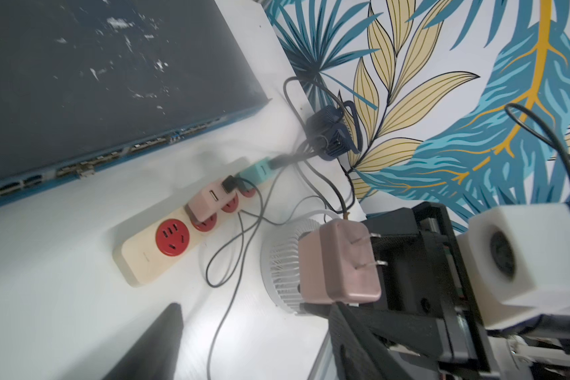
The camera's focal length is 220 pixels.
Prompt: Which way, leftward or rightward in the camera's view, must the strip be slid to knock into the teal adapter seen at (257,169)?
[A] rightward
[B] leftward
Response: A

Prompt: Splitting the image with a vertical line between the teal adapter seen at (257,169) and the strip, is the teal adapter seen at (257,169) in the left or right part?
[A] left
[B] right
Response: B

